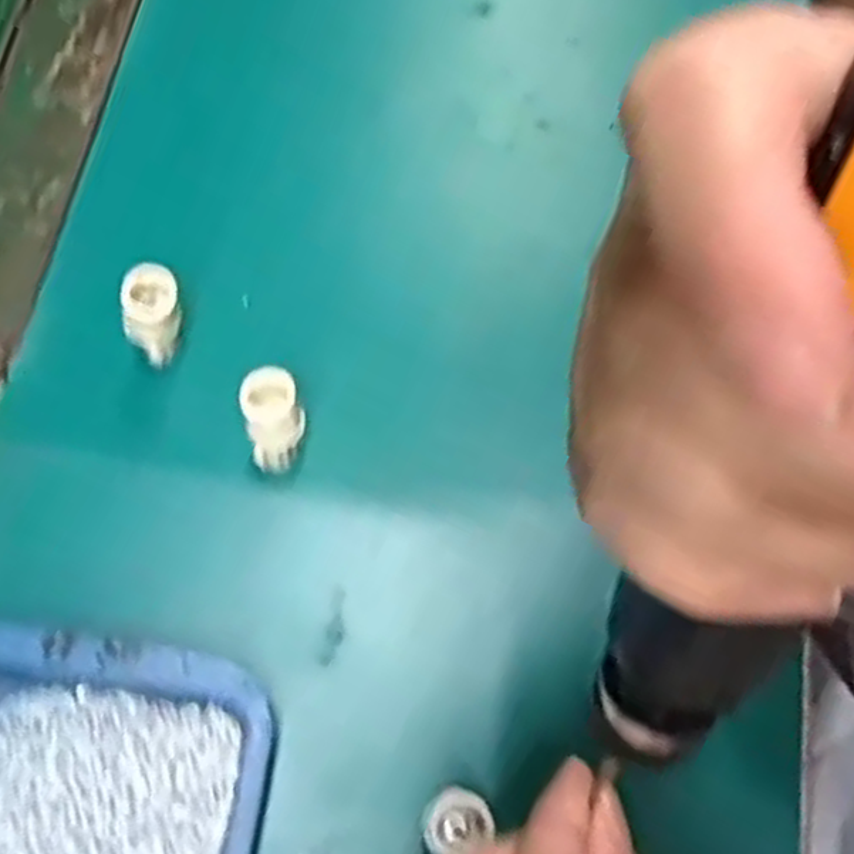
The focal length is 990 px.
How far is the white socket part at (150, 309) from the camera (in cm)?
36.8
